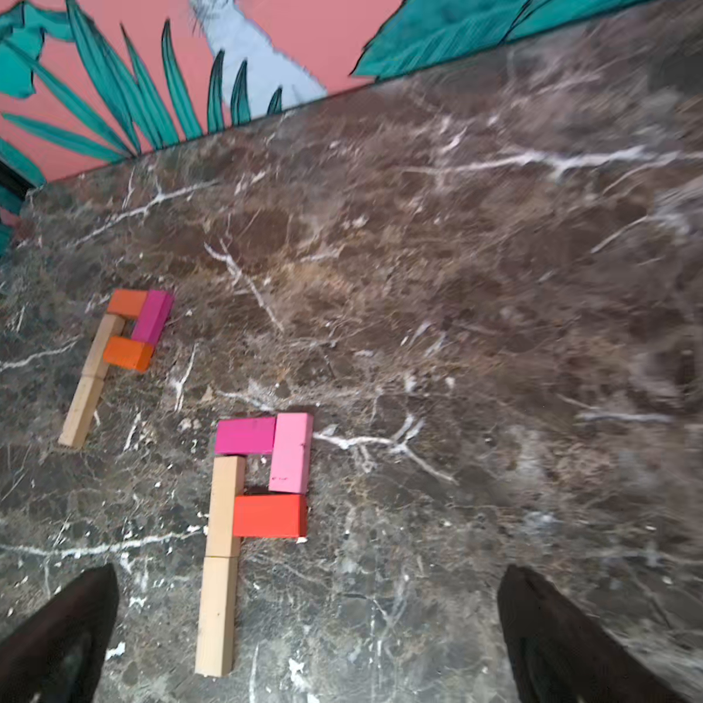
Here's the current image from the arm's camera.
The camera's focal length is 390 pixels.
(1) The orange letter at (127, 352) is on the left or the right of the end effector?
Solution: left
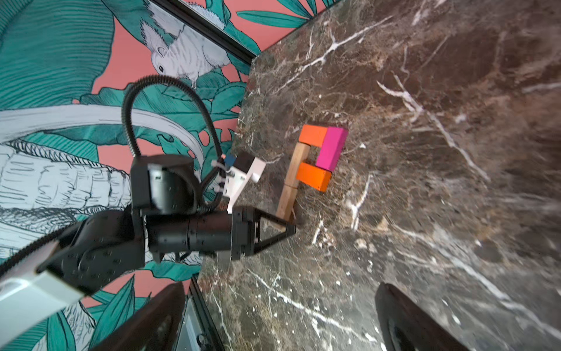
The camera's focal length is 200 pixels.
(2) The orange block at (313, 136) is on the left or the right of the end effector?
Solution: right
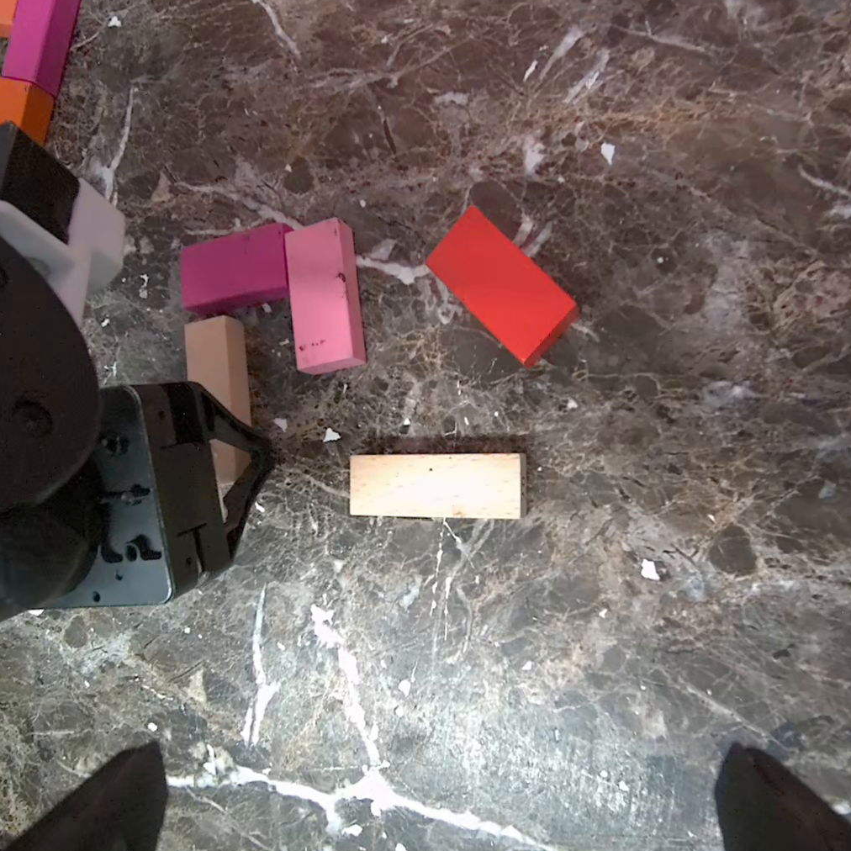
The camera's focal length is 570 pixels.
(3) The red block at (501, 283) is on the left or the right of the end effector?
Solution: right
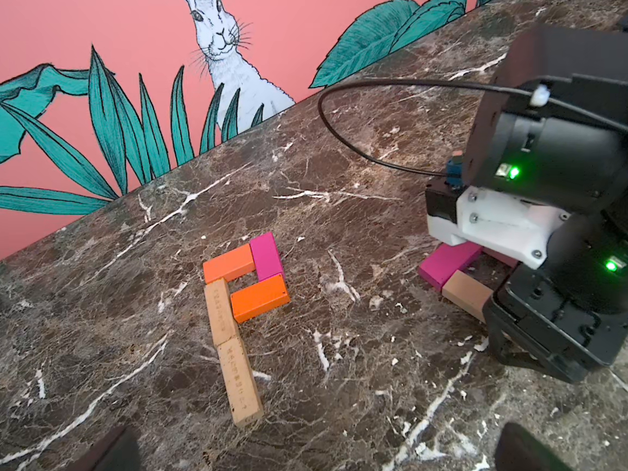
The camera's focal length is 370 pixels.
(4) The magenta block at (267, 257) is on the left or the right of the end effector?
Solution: left
